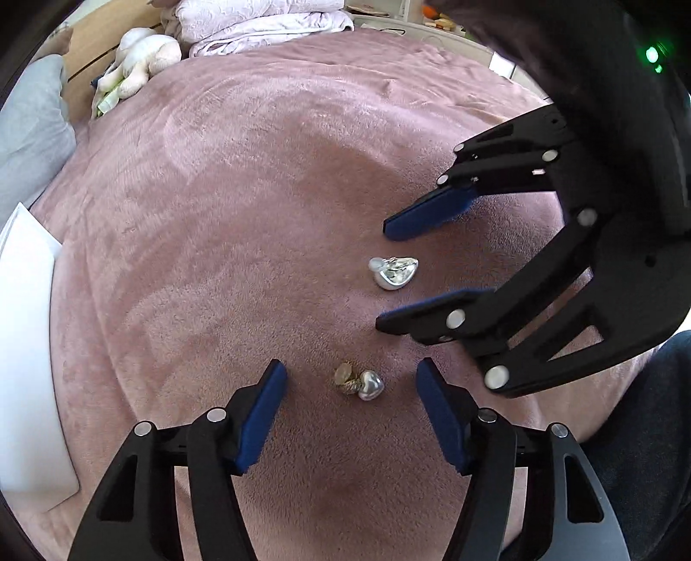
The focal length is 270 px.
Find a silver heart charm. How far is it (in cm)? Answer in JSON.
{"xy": [394, 273], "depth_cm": 13.7}
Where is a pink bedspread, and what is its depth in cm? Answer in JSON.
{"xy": [217, 215], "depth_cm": 15.4}
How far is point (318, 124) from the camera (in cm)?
18.0
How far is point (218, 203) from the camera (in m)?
0.158
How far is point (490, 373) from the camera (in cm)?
7.1
